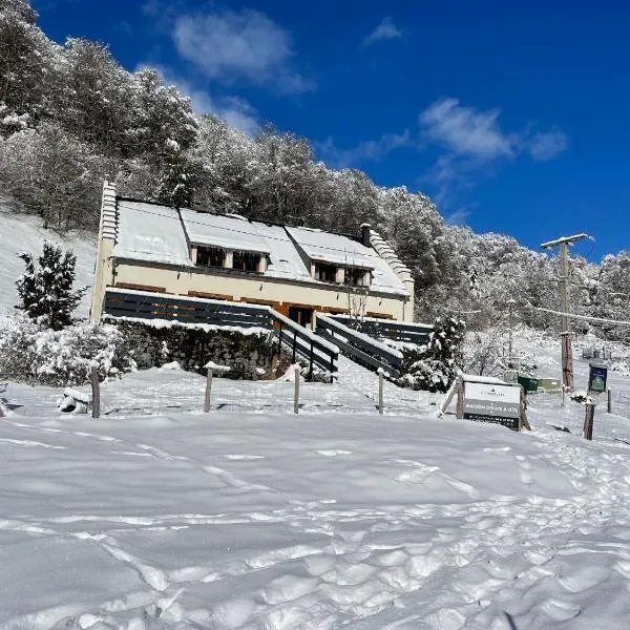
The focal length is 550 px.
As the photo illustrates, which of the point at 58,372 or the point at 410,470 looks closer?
the point at 410,470

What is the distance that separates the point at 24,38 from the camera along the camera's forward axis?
49344mm

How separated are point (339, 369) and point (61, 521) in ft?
55.8

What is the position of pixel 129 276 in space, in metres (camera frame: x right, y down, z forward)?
(-8.78, -1.82, 25.89)

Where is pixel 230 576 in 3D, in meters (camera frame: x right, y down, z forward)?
(-0.64, 2.00, 4.17)

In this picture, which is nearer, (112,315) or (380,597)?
(380,597)

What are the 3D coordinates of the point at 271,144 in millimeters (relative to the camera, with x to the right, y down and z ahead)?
(-4425, -17326, 55500)

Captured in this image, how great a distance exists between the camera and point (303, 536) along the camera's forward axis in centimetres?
535

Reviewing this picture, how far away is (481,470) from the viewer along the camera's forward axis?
31.2ft

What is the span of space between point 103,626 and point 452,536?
3.88m

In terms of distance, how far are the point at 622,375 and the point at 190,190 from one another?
38.4 meters

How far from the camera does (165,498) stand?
6113 mm

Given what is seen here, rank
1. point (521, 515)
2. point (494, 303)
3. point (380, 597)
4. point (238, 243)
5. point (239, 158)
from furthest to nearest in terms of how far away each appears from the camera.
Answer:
point (494, 303) > point (239, 158) > point (238, 243) > point (521, 515) > point (380, 597)

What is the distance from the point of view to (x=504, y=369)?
1217 inches

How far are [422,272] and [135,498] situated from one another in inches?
1996

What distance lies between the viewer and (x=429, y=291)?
55.2 metres

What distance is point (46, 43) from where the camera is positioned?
53125mm

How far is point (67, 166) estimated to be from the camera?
41844mm

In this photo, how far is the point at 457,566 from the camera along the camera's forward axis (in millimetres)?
4988

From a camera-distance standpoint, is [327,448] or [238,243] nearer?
[327,448]

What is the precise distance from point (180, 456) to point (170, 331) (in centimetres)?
1144

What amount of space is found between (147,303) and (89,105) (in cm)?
3916

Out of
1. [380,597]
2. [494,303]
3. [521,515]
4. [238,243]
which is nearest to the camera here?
[380,597]
